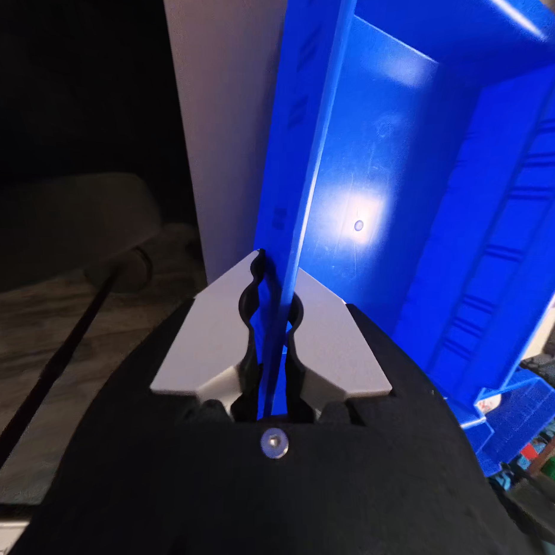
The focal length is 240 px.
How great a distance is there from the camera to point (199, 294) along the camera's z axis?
0.098 metres

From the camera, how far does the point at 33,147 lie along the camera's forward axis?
8.22 inches

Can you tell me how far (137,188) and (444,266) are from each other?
31.8cm

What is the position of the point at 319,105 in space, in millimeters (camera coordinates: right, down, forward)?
(15, -60, 85)

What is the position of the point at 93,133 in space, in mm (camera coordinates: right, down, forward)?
(-170, -133, 221)

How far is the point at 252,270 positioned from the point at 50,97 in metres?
0.248

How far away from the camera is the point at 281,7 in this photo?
151 mm

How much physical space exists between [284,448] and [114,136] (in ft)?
0.953

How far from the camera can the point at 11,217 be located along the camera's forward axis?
8.69 inches

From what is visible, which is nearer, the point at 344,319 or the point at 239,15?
the point at 344,319

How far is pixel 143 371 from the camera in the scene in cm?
6.8

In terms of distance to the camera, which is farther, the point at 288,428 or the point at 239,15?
the point at 239,15

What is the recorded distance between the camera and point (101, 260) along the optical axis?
26.2 cm

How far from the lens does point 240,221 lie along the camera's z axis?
7.77 inches

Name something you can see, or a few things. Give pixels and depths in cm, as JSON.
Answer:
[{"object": "empty blue bin", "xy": [375, 147], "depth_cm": 18.8}]

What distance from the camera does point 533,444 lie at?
2.769 metres

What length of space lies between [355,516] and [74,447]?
0.193 ft

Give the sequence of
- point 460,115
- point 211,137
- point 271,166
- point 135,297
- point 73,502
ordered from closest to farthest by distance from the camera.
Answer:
point 73,502, point 271,166, point 211,137, point 460,115, point 135,297
